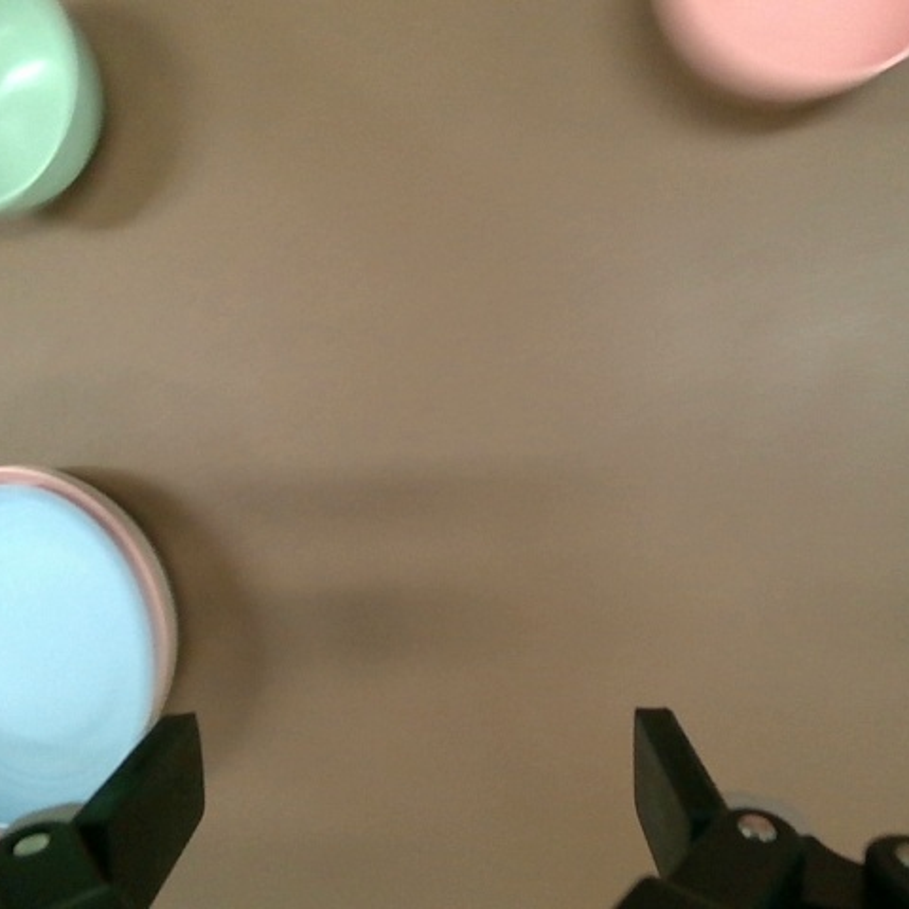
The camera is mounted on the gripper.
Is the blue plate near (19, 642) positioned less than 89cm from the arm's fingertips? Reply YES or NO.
YES
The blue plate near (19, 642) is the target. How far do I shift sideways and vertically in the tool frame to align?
left by 25.1cm / down by 8.0cm
